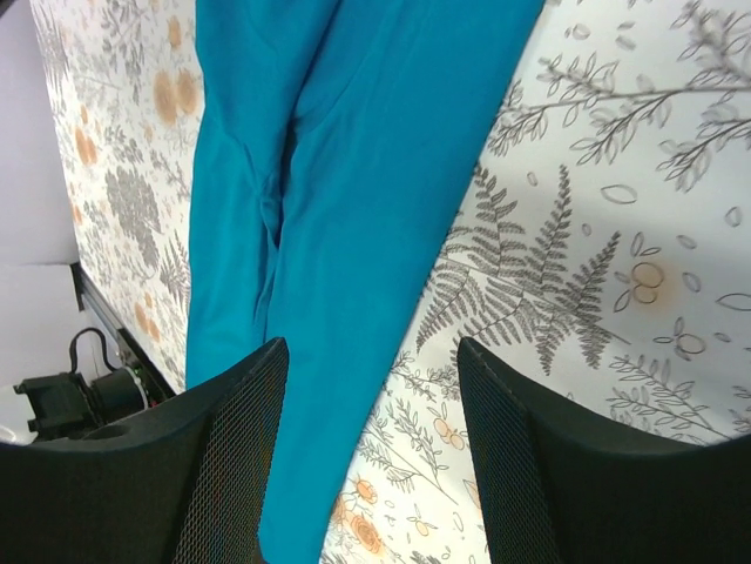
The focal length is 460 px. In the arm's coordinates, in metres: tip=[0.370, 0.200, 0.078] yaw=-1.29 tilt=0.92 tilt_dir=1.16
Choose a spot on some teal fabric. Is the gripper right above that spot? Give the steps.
Teal fabric: at (350, 108)
Where the gripper would land: (481, 298)
Offset right in the image ≈ -0.071 m
Offset up in the image ≈ 0.075 m
Image right, in the arm's axes = (cos(yaw), sin(yaw)) = (cos(-1.29), sin(-1.29)) = (0.277, -0.961)
Image up, in the arm's axes = (-sin(yaw), cos(yaw)) = (0.961, 0.277)
Move = offset right · image right + offset up · image up = -0.071 · (0.277, -0.961) + 0.075 · (0.961, 0.277) = (0.052, 0.089) m
Target = tip + move = (0.370, 0.200) + (0.052, 0.089) = (0.422, 0.289) m
Length of the move = √(0.052² + 0.089²) = 0.103 m
Lined up (within 0.02 m)? 0.103 ≥ 0.02, so no
